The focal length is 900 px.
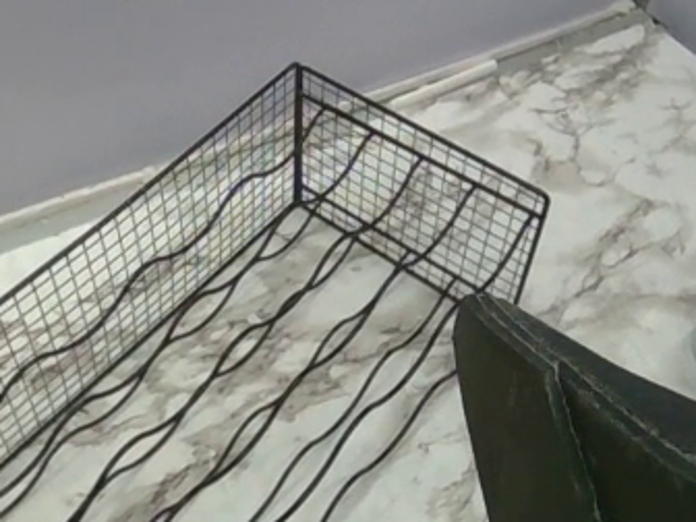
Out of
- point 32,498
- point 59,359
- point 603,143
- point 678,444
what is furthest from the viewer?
point 603,143

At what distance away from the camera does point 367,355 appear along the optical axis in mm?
650

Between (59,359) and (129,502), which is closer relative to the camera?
(129,502)

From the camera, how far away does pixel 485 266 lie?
71.0 cm

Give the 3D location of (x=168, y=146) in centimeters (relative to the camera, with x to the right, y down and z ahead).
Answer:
(-15.4, -9.8, 74.9)

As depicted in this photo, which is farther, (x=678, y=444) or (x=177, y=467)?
(x=177, y=467)

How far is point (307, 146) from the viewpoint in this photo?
76.9 centimetres

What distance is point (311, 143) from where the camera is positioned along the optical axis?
77.6cm

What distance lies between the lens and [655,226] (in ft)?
2.447

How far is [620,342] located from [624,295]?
4.4 centimetres

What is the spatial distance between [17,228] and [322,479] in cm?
32.2

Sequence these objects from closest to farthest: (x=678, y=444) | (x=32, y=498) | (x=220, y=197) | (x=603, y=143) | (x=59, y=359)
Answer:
(x=678, y=444)
(x=32, y=498)
(x=59, y=359)
(x=220, y=197)
(x=603, y=143)

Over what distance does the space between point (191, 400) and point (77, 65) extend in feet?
0.847

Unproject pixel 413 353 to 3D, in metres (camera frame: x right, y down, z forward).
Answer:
(0.044, 0.064, 0.655)

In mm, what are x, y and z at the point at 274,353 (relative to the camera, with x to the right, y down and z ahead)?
(-54, 65, 645)

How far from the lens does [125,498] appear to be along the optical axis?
0.569m

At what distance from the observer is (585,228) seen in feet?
2.431

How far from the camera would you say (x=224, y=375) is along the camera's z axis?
631 millimetres

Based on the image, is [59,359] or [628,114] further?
[628,114]

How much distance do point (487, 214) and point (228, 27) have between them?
0.256 meters

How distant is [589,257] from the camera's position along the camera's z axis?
721 mm

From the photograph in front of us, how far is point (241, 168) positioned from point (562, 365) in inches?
25.90

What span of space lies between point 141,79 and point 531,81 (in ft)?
1.213
